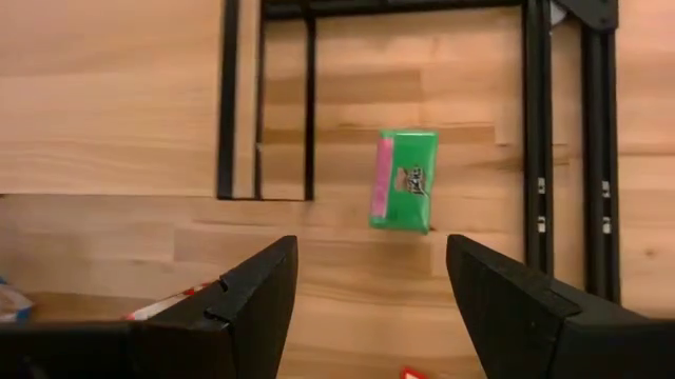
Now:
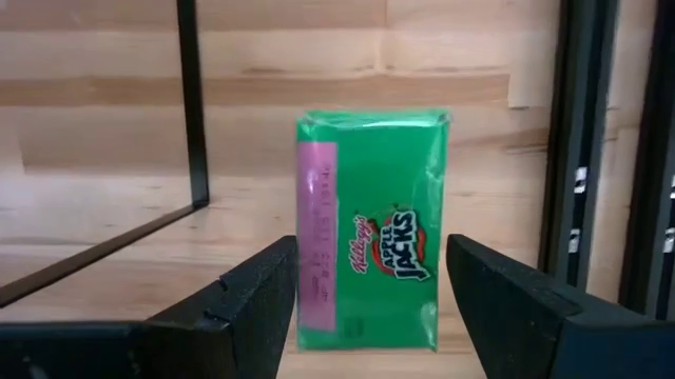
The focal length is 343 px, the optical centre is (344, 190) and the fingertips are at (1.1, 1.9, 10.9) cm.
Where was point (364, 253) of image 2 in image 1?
[400, 183]
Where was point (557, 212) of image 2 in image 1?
[530, 206]
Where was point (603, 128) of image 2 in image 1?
[552, 156]
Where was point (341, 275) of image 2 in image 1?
[390, 191]
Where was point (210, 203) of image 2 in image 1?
[314, 200]
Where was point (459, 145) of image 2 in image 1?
[467, 167]
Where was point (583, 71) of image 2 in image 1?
[536, 122]
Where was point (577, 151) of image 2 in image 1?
[536, 167]
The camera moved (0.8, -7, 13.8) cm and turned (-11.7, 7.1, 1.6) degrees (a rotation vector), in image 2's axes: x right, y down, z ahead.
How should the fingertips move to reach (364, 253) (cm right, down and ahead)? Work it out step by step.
Match in image 1: (400, 183)
Lens distortion: small
Without the rotation = (400, 183) rotated by (11.7, -7.1, -1.6) degrees = (357, 111)
Shift in y = 111 - 253 = -142 px
Pixels from centre = 111 - 190 = -79 px
Depth = (focal length × move down - pixels from centre × move ahead) / shift = (343 × (-7) - (-79) × 13.8) / (-142) = (-2401 - (-1090.2)) / (-142) = -1310.8 / (-142) = 9.2 cm
Right of the camera = (x - centre x) × depth / focal length = (364 - 344) × 9.2 / 343 = 0.5 cm
Down from the camera = (y - centre y) × depth / focal length = (253 - 190) × 9.2 / 343 = 1.7 cm
From the fingertips = (right, down, depth) - fingertips = (0.5, 1.7, 9.2) - (1.1, 1.9, 10.9) = (-0.6, -0.2, -1.7) cm
Between the fingers? yes
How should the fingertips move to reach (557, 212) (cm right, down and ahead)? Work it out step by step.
Match in image 1: (530, 206)
Lens distortion: small
Without the rotation = (530, 206) rotated by (11.7, -7.1, -1.6) degrees = (479, 132)
Shift in y = 132 - 212 = -80 px
Pixels from centre = 132 - 190 = -58 px
Depth = (focal length × move down - pixels from centre × move ahead) / shift = (343 × (-7) - (-58) × 13.8) / (-80) = (-2401 - (-800.4)) / (-80) = -1600.6 / (-80) = 20.0 cm
Right of the camera = (x - centre x) × depth / focal length = (557 - 344) × 20.0 / 343 = 12.4 cm
Down from the camera = (y - centre y) × depth / focal length = (212 - 190) × 20.0 / 343 = 1.3 cm
From the fingertips = (right, down, depth) - fingertips = (12.4, 1.3, 20.0) - (1.1, 1.9, 10.9) = (11.3, -0.6, 9.1) cm
Between the fingers? no
